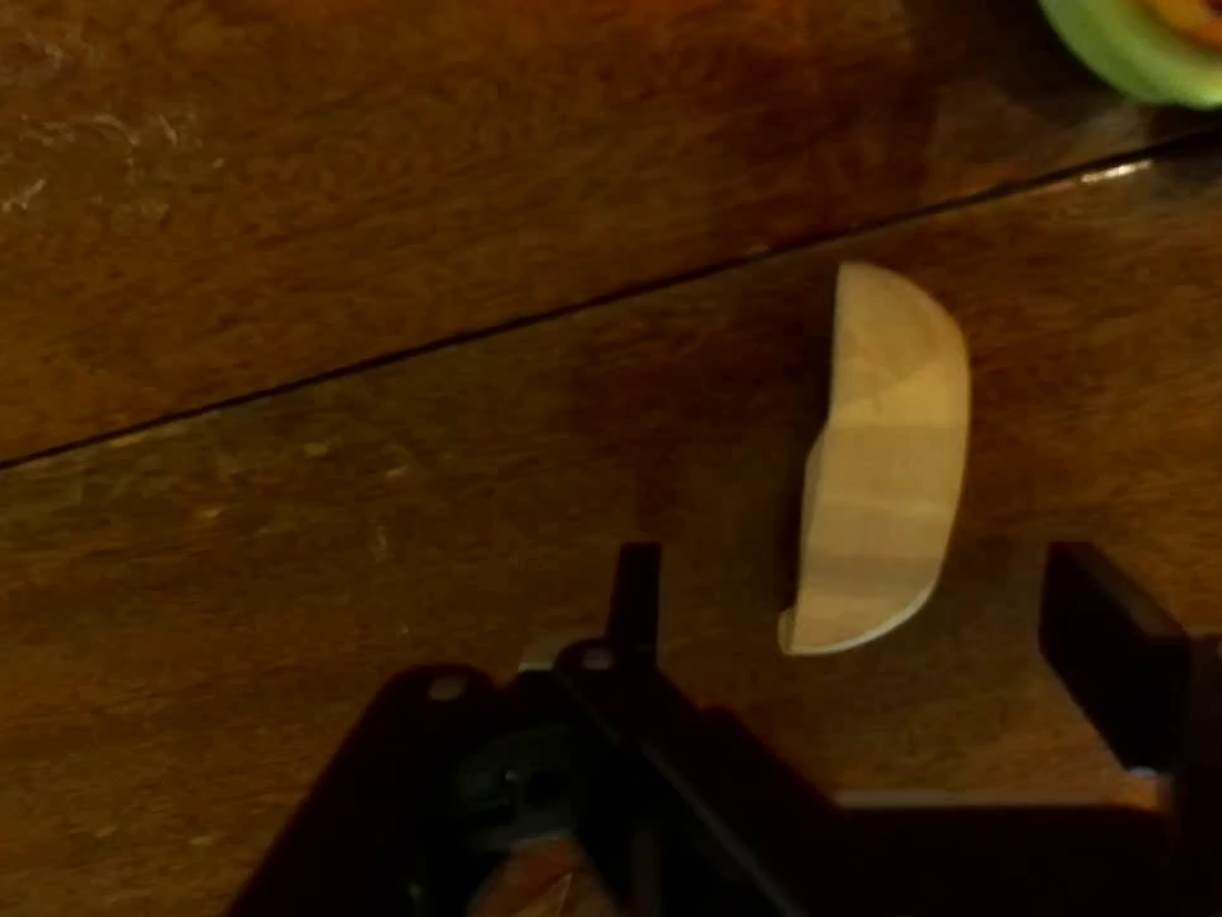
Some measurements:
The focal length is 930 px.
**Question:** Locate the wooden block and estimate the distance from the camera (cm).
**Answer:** [889, 446], 14.4 cm

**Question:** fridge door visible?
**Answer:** No

